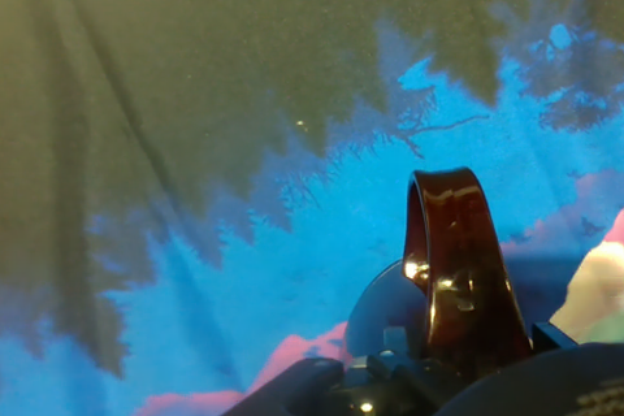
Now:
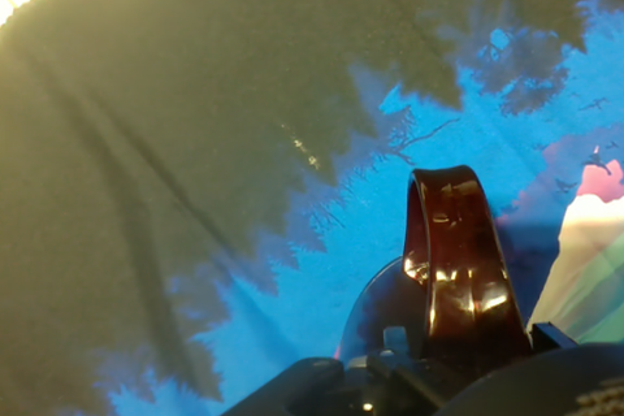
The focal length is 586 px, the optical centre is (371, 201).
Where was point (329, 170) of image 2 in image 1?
[319, 137]
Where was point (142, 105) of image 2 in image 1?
[116, 0]
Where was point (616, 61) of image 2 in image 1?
out of view
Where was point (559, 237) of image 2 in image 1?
[569, 286]
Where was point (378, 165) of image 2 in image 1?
[379, 147]
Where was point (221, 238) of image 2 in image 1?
[170, 184]
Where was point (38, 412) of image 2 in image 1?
out of view
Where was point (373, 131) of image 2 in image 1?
[384, 105]
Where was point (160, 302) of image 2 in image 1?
[76, 241]
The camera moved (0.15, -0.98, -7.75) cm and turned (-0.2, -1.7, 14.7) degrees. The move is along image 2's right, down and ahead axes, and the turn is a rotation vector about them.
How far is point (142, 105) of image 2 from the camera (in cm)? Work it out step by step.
Match in image 1: (116, 0)
Lens distortion: small
Without the rotation = (116, 0) rotated by (0.2, 1.7, -14.7) degrees = (94, 69)
Disparity in x = 94 - 142 = -48 px
Pixels from centre = 94 - 371 = -277 px
Depth = (focal length · move right - pixels from centre · move ahead) / disparity = (586 · 0.15 - (-277) · (-7.75)) / (-48) = (87.9 - 2146.75) / (-48) = -2058.85 / (-48) = 42.9 cm
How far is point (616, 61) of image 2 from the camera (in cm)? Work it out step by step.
Match in image 1: out of view, so can't triangulate
Depth by eye ≈ 42.9 cm
